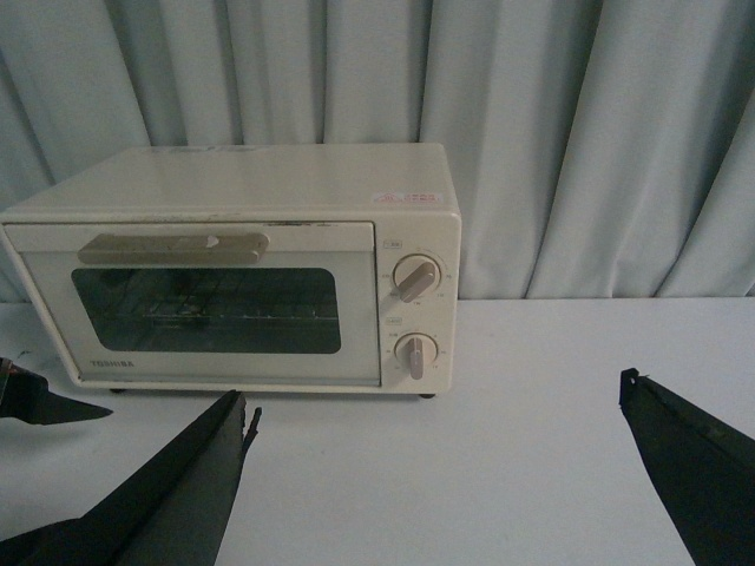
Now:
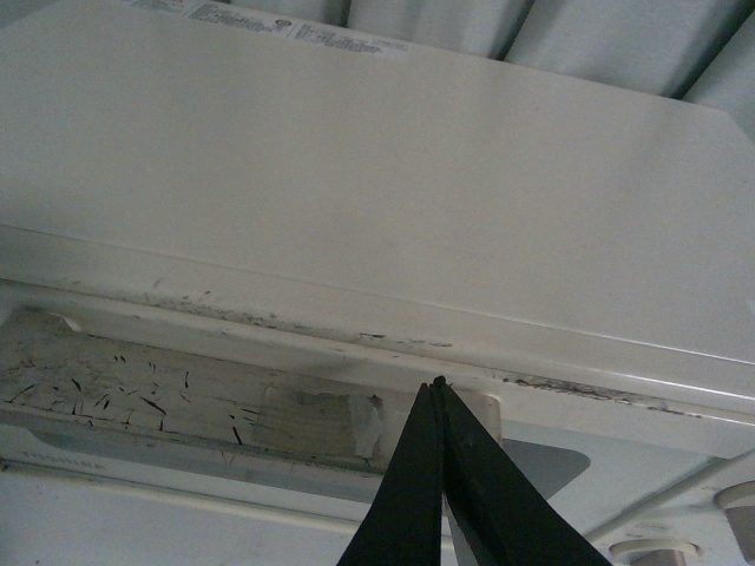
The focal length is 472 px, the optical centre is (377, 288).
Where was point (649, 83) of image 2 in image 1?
[396, 139]
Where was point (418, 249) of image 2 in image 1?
[240, 198]
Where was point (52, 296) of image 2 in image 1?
[112, 224]
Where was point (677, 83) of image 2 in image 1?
[412, 137]
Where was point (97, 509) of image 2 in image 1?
[131, 401]
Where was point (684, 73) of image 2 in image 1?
[412, 132]
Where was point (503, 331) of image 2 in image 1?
[261, 210]
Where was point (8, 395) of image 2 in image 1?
[100, 249]
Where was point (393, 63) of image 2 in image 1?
[260, 153]
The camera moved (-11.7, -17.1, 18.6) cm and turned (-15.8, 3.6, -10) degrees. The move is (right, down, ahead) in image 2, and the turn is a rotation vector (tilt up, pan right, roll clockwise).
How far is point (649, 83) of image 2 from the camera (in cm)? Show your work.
Same point in image 1: (396, 139)
Lens distortion: small
With the camera's turn undone = (396, 139) rotated by (15.8, -3.6, 10) degrees = (408, -17)
Disparity in x = 408 - 649 = -241 px
Pixels from centre = 408 - 377 = 31 px
Depth = (focal length * move right - pixels from centre * move ahead) / disparity = (472 * (-11.7) - 31 * 18.6) / (-241) = (-5522.4 - 576.6) / (-241) = -6099 / (-241) = 25.3 cm
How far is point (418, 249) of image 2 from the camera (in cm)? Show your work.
Same point in image 1: (240, 198)
Lens distortion: small
With the camera's turn undone = (240, 198) rotated by (15.8, -3.6, 10) degrees = (223, 19)
Disparity in y = 19 - 249 = -230 px
Pixels from centre = 19 - 288 = -269 px
Depth = (focal length * move down - pixels from centre * move ahead) / disparity = (472 * (-17.1) - (-269) * 18.6) / (-230) = (-8071.2 - (-5003.4)) / (-230) = -3067.8 / (-230) = 13.3 cm
